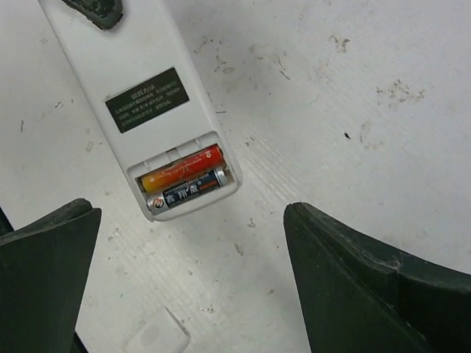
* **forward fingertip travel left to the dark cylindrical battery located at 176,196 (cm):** 2
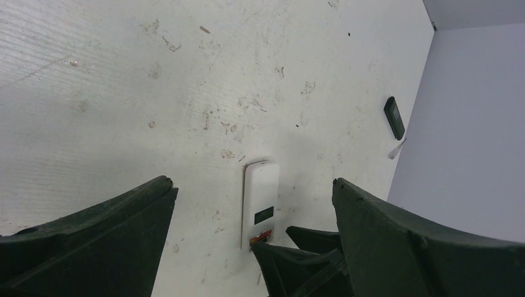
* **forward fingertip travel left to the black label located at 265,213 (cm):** 9
